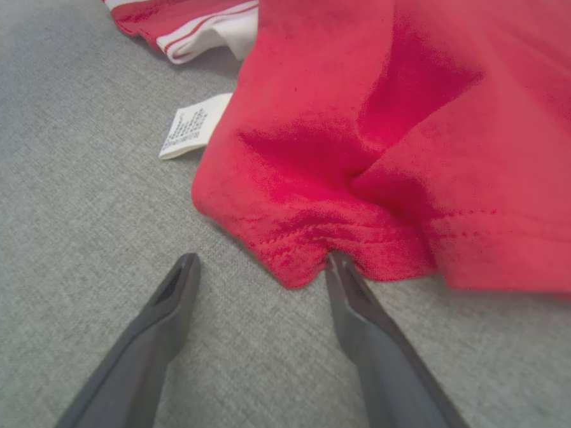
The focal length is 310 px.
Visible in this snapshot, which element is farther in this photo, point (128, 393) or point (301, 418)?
point (301, 418)

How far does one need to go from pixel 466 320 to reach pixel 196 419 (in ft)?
0.26

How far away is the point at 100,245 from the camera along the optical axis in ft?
0.36

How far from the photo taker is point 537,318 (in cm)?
9.0

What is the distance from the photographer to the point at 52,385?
0.286 feet

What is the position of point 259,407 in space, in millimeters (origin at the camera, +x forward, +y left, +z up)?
(83, 7, -53)

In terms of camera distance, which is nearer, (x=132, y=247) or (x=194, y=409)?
(x=194, y=409)

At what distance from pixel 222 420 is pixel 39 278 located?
0.08 meters

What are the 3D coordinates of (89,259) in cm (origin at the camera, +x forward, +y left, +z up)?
(10.7, 7.1, -1.6)

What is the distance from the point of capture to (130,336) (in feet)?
0.23

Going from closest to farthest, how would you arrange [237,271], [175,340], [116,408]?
[116,408] → [175,340] → [237,271]

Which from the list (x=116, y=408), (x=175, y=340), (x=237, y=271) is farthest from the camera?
(x=237, y=271)

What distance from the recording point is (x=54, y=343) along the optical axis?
9.4 centimetres

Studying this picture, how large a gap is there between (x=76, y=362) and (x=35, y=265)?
4.2cm

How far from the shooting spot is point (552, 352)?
8.5 centimetres

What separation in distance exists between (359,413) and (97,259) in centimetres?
9.8

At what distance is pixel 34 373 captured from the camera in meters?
0.09

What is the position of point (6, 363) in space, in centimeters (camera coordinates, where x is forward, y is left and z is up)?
(9.0, 9.1, -4.8)

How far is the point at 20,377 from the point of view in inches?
3.48

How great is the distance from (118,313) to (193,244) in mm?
33

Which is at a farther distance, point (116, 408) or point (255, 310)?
point (255, 310)

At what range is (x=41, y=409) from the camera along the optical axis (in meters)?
0.08
